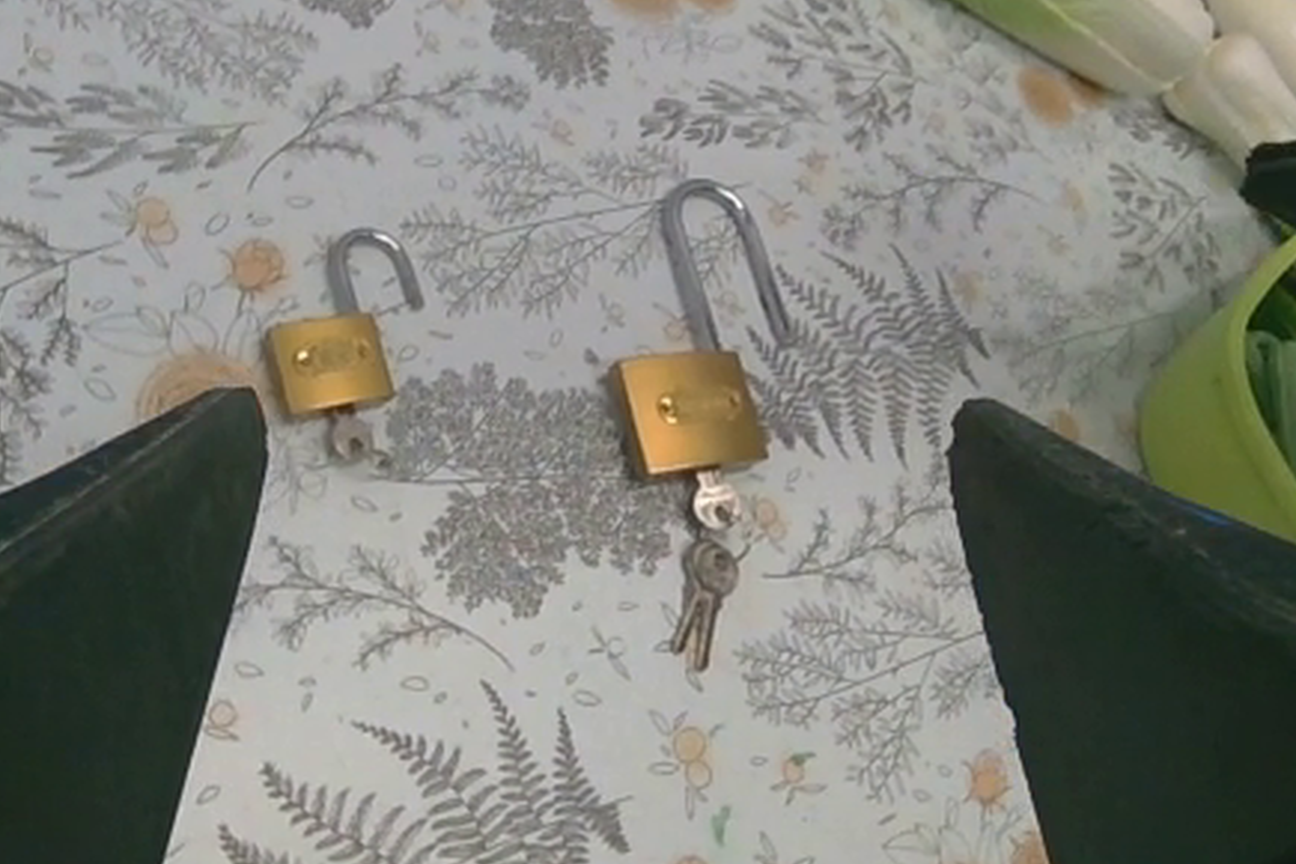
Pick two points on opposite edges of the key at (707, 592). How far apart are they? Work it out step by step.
True size ≈ 4.7 cm
Edges: (698, 671), (713, 541)
Apparent size = √((713 - 698)² + (671 - 541)²) = 131 px
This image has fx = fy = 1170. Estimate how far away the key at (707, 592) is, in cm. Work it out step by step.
Distance = focal length · true size / apparent size = 1170 · 4.7 / 131 = 42.0 cm
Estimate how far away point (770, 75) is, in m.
0.563
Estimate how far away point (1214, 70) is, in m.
0.675
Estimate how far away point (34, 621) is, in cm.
9.3
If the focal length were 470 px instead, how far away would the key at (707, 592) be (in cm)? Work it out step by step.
Distance = focal length · true size / apparent size = 470 · 4.7 / 131 = 16.9 cm
